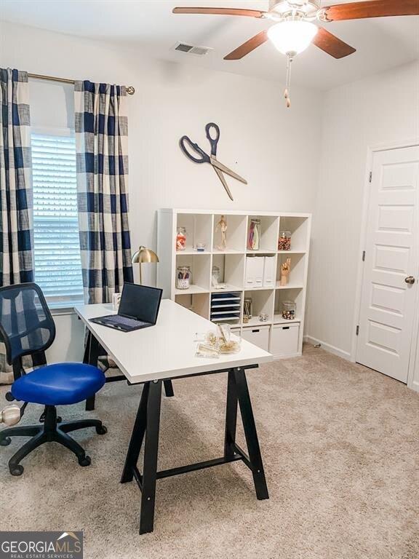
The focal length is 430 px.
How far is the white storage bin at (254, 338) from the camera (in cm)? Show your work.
Opposite edges: (241, 335), (269, 335)
Physical size ≈ 27.3 cm
Apparent size = 269 - 241 = 28 px
Depth = focal length * physical size / apparent size = 430 * 27.3 / 28 = 419.2 cm
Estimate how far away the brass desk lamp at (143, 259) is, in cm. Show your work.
Opposite edges: (158, 257), (138, 282)
Physical size ≈ 22.2 cm
Apparent size = sqrt((158 - 138)^2 + (282 - 257)^2) = 32 px
Depth = focal length * physical size / apparent size = 430 * 22.2 / 32 = 298.3 cm
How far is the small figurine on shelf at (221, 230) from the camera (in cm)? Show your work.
Opposite edges: (222, 215), (221, 250)
Physical size ≈ 32.9 cm
Apparent size = sqrt((222 - 221)^2 + (250 - 215)^2) = 35 px
Depth = focal length * physical size / apparent size = 430 * 32.9 / 35 = 404.2 cm
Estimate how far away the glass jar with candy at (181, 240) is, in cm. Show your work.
Opposite edges: (181, 227), (181, 250)
Physical size ≈ 20.5 cm
Apparent size = 250 - 227 = 23 px
Depth = focal length * physical size / apparent size = 430 * 20.5 / 23 = 383.3 cm
